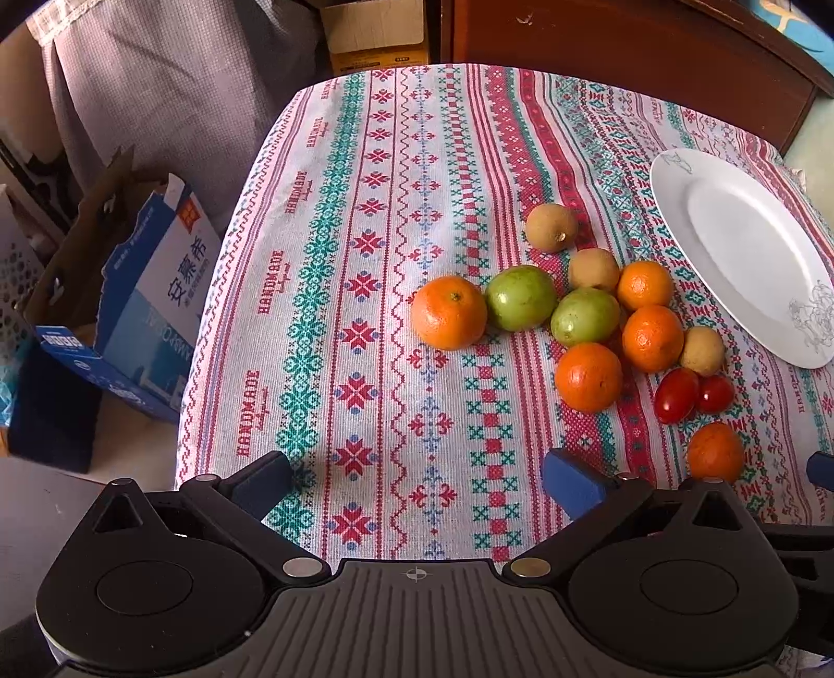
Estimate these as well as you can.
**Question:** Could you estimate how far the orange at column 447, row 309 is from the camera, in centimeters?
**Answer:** It's about 16.0 cm away.

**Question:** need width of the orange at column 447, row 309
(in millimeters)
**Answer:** I'd estimate 33 mm.

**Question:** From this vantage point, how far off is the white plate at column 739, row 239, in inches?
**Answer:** It's about 8.3 in away.

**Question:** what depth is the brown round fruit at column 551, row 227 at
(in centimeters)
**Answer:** The depth is 18.8 cm.

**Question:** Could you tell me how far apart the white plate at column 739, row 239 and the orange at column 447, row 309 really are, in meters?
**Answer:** Just about 0.249 m.

